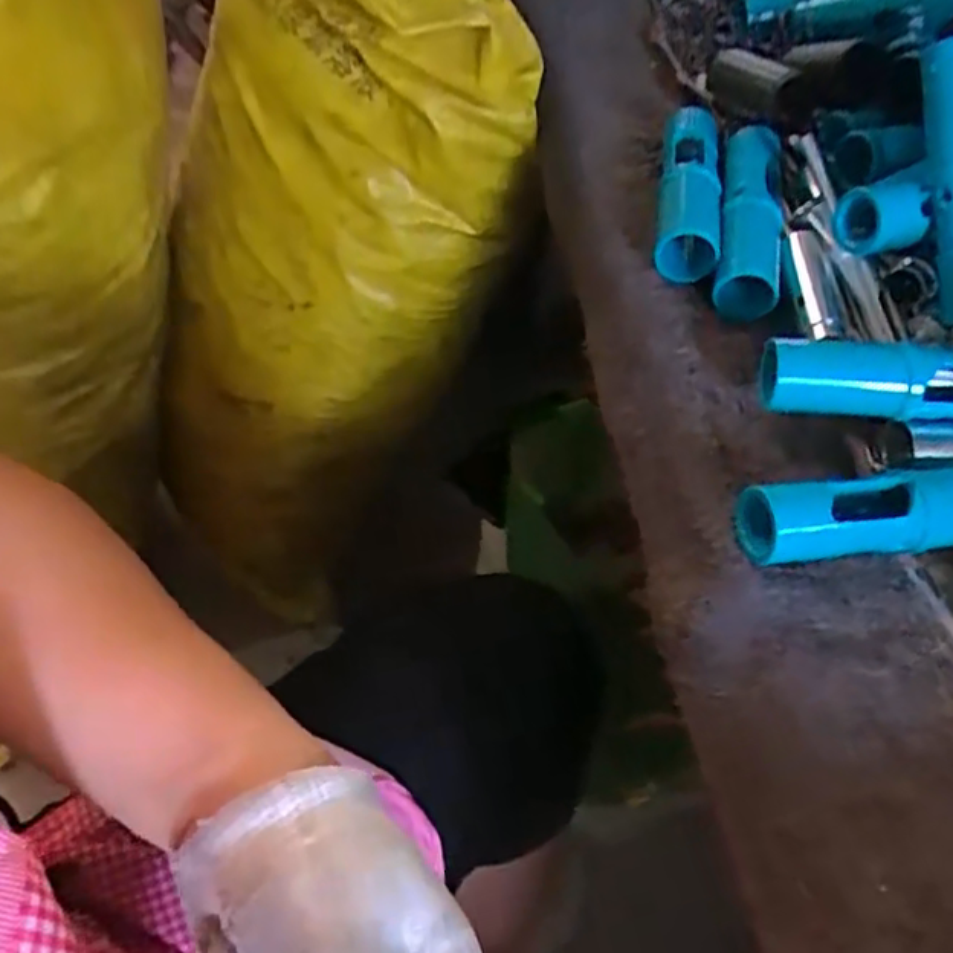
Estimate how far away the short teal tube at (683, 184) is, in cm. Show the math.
Edge pixels: (690, 106), (686, 284)
Physical size ≈ 9.2 cm
Size in pixels = √((690 − 686)² + (284 − 106)²) = 178 px
Focal length ≈ 850 px
Depth = focal length × physical size ÷ size in pixels = 850 × 9.2 ÷ 178 = 43.9 cm
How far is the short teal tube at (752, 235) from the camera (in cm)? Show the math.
Edge pixels: (756, 125), (743, 321)
Physical size ≈ 9.7 cm
Size in pixels = √((756 − 743)² + (321 − 125)²) = 196 px
Depth = focal length × physical size ÷ size in pixels = 850 × 9.7 ÷ 196 = 42.1 cm
